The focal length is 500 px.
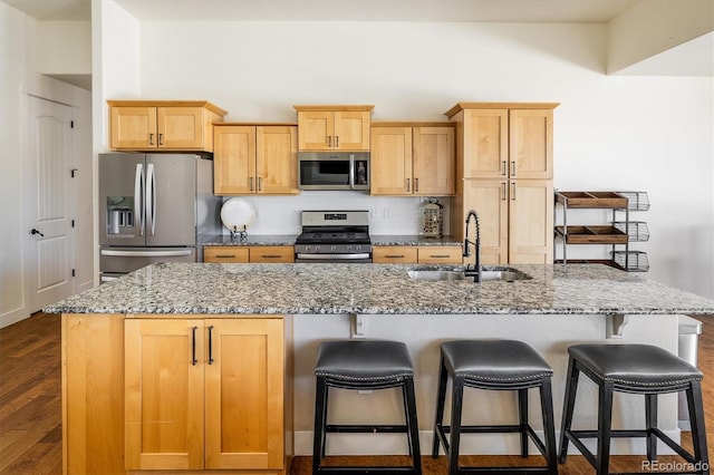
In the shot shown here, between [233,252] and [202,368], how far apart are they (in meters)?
2.50

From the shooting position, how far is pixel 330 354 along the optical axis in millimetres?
2076

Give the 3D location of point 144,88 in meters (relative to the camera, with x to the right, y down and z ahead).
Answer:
(-2.10, -1.47, 4.99)

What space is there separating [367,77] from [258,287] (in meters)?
3.31

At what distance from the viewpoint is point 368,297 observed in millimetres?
2057

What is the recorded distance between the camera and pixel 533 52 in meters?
5.00

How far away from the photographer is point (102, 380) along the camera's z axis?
203 cm

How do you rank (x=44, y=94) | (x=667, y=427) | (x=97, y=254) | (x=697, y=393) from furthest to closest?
(x=44, y=94)
(x=97, y=254)
(x=667, y=427)
(x=697, y=393)

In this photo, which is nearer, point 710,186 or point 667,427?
point 667,427

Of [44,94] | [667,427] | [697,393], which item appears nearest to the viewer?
[697,393]

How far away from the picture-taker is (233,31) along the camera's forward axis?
498 cm

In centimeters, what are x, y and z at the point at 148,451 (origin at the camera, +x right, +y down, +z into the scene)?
(-83, 85, 201)

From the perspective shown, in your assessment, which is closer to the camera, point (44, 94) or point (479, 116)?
point (479, 116)

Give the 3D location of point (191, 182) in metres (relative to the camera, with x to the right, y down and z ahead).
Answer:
(-1.39, -0.46, 4.23)

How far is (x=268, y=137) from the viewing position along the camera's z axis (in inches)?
181

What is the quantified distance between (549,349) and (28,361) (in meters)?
3.65

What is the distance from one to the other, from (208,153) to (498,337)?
330cm

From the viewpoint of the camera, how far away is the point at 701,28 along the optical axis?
12.2 ft

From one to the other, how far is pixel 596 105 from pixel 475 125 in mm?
1541

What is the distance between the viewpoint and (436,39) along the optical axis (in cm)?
499

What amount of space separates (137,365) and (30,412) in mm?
1474

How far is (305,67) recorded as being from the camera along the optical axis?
4988 millimetres

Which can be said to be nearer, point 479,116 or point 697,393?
point 697,393
